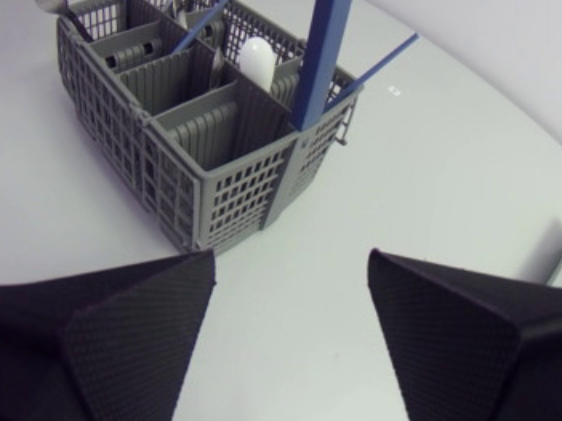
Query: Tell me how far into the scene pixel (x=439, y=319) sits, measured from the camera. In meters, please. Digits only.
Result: 0.071
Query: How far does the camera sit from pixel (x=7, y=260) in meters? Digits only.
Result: 0.228
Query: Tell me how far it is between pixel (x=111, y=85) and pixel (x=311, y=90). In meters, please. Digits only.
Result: 0.125
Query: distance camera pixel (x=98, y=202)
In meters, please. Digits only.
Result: 0.280
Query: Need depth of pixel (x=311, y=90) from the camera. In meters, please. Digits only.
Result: 0.183
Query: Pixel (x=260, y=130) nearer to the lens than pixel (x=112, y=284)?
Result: Nope
